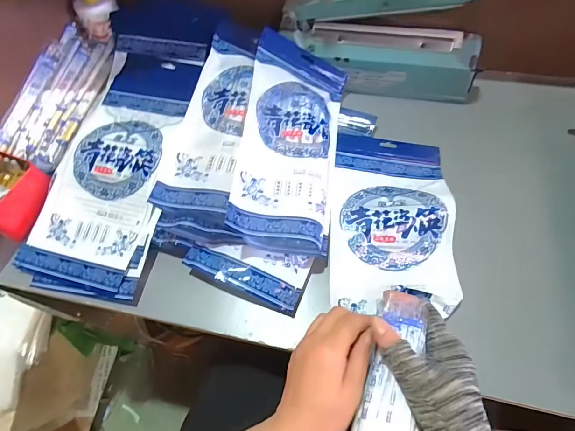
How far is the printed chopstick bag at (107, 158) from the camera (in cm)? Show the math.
Edge pixels: (167, 60), (64, 279)
Actual size ≈ 33.9 cm
Apparent size = √((167 − 64)² + (279 − 60)²) = 242 px
Focal length ≈ 340 px
Distance from the camera = focal length × actual size ÷ apparent size = 340 × 33.9 ÷ 242 = 47.6 cm
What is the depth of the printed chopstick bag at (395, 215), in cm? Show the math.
Edge pixels: (372, 138), (372, 314)
Actual size ≈ 22.6 cm
Apparent size = 314 − 138 = 176 px
Distance from the camera = focal length × actual size ÷ apparent size = 340 × 22.6 ÷ 176 = 43.7 cm
